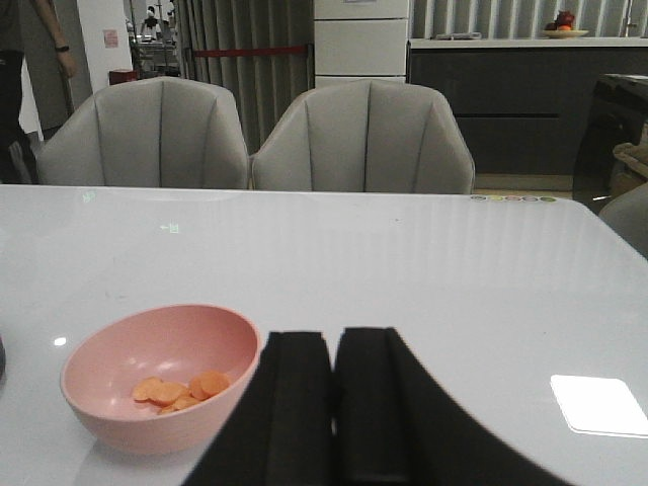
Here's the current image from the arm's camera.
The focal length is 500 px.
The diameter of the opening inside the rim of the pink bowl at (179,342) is 129 mm.
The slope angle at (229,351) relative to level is 65°.
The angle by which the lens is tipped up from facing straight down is 67°.
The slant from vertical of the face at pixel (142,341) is 21°.
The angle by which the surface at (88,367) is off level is 71°.
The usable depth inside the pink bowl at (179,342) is 50 mm.
